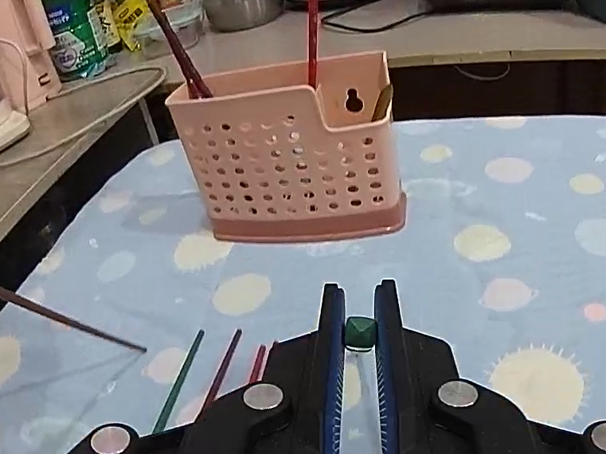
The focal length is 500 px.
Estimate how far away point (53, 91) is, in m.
0.785
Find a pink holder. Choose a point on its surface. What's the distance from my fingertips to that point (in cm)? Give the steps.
Where the fingertips would meet: pixel (365, 314), depth ≈ 12.9 cm
Pink holder: pixel (289, 162), depth ≈ 40.5 cm
Ahead = object depth - fingertip depth = 40.5 - 12.9 = 27.6 cm
Right of the fingertips ≈ -6.1 cm
Down from the fingertips ≈ -4.9 cm
Distance = sqrt(ahead^2 + right^2 + down^2) = sqrt(27.6^2 + (-6.1)^2 + (-4.9)^2) = 28.7 cm
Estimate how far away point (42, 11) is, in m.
0.681
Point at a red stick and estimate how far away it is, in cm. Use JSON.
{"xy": [232, 346], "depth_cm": 34.7}
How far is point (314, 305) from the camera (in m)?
0.374
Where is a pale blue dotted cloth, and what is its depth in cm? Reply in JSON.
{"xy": [555, 248], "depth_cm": 37.9}
